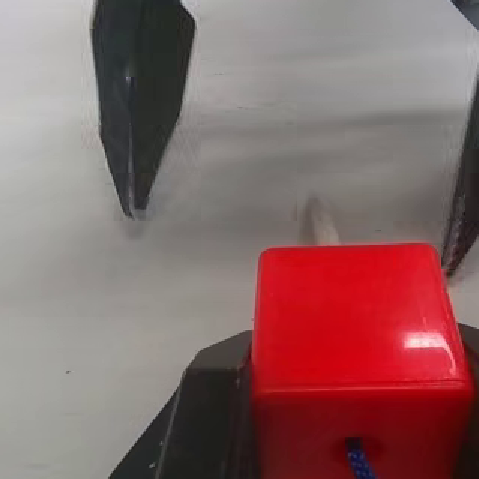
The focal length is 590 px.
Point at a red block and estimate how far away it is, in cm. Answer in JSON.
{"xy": [361, 368], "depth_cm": 7.8}
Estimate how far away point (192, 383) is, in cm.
7.5
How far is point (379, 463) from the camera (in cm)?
8.4
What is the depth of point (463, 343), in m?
0.085
